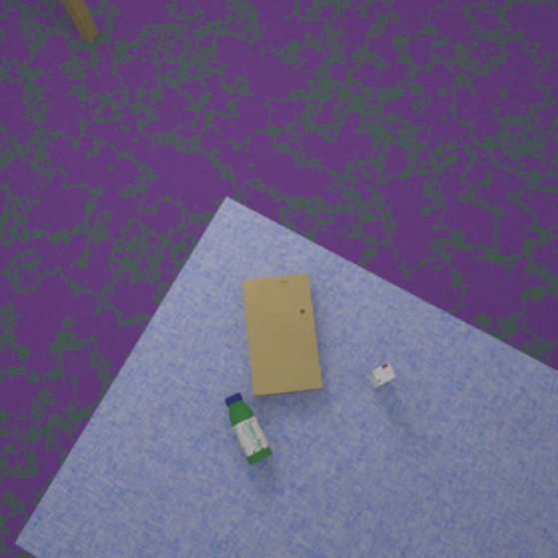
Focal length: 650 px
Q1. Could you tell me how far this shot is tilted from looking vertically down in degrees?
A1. 14

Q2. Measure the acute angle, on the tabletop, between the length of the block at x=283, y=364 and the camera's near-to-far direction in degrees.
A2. 3

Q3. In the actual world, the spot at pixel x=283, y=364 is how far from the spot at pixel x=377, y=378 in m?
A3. 0.162

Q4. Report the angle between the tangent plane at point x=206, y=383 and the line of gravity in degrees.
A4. 90

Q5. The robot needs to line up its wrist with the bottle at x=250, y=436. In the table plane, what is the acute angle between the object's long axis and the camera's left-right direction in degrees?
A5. 64

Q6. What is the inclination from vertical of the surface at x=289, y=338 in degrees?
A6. 90

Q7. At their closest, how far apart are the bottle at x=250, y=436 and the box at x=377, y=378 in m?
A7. 0.207

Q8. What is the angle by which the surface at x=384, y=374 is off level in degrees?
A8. 0

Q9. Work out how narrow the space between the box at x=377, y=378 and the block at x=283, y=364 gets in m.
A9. 0.082

